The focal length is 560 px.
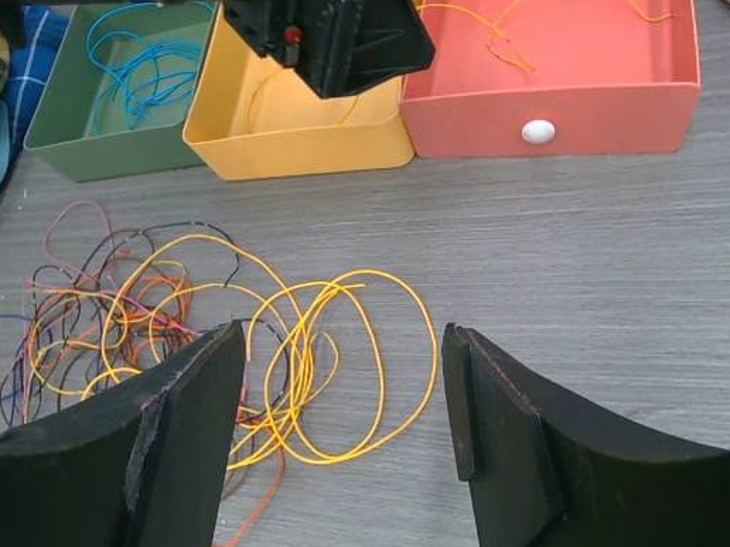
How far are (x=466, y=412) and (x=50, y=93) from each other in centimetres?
56.2

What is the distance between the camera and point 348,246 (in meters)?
0.42

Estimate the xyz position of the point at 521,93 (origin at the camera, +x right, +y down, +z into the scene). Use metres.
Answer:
(0.099, -0.114, 0.353)

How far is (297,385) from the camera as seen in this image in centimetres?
38.7

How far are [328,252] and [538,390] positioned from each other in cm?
33.6

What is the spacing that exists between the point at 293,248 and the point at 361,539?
21.6 centimetres

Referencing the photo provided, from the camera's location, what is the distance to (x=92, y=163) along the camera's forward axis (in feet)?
1.67

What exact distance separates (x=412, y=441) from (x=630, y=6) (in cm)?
37.5

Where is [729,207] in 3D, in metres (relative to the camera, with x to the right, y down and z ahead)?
(0.232, -0.042, 0.354)

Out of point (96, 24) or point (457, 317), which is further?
point (96, 24)

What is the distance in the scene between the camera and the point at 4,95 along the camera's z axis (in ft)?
1.93

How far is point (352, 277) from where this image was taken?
1.351 ft

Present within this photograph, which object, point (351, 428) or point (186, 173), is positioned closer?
point (351, 428)

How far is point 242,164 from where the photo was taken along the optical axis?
0.46 metres

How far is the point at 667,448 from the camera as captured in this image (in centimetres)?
6.9

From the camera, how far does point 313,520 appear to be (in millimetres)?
348

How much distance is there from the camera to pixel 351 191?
0.44 meters

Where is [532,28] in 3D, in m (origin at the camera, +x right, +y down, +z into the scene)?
(0.138, -0.201, 0.456)

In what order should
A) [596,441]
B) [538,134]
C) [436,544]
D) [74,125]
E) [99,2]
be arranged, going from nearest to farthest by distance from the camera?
[596,441] → [99,2] → [436,544] → [538,134] → [74,125]

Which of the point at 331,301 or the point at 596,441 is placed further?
the point at 331,301

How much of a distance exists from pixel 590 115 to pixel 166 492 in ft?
1.15

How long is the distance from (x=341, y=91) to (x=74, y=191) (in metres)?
0.39

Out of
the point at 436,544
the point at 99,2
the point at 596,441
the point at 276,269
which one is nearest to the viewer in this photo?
the point at 596,441
